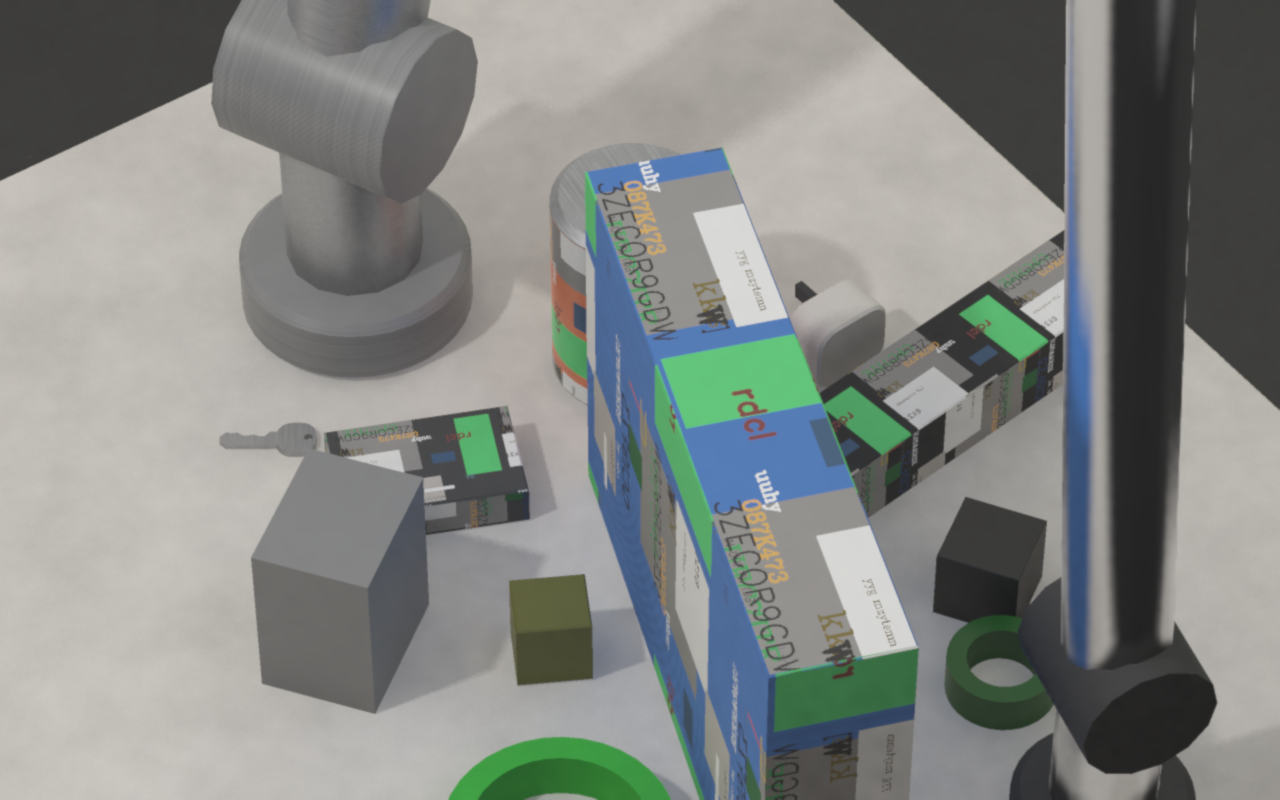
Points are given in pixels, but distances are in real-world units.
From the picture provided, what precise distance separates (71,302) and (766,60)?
36.9cm

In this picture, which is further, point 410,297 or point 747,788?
point 410,297

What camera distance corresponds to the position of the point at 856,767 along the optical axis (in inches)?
77.20

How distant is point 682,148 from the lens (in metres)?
2.39

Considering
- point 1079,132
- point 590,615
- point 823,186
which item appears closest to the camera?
point 1079,132

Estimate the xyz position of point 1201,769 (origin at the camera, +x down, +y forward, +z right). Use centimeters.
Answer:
(15.9, 212.2, 24.2)

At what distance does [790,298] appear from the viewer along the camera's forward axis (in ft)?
7.60

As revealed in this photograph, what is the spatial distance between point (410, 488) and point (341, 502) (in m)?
0.03

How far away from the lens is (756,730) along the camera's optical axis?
195.0 centimetres

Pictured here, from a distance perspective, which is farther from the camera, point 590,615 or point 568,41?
point 568,41

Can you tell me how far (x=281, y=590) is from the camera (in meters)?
2.10

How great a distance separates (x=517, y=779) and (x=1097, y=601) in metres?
0.29

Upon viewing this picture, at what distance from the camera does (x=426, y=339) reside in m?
2.27

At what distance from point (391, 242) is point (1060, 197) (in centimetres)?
143.2

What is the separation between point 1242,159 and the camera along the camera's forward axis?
3647 millimetres

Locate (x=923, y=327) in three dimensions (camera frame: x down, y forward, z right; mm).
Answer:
(-33, 2249, 130)

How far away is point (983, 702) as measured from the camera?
83.69 inches
